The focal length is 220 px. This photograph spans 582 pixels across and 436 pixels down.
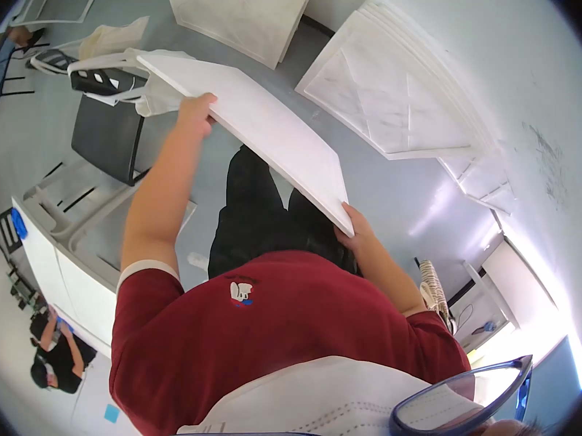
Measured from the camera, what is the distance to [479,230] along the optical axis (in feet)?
4.32

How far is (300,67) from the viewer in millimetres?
859

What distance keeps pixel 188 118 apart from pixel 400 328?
0.41 metres

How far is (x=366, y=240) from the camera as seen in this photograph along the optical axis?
0.43m

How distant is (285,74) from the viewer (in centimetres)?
87.7

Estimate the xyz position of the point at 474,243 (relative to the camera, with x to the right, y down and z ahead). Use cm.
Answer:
(149.3, 20.5, 134.8)

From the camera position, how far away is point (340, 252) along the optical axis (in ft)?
1.54

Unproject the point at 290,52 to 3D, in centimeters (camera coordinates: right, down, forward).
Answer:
(0.6, -73.1, 79.2)

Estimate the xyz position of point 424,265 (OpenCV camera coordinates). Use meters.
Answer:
(0.850, 0.300, 1.211)

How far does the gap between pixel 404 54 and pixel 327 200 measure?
0.43 metres

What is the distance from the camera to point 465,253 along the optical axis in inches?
54.25

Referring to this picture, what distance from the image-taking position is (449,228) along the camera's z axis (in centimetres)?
133.0

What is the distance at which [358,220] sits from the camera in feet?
1.52

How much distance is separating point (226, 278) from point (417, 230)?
145.6 cm

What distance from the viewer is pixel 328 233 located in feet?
1.60

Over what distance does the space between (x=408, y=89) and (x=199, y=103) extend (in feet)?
1.90
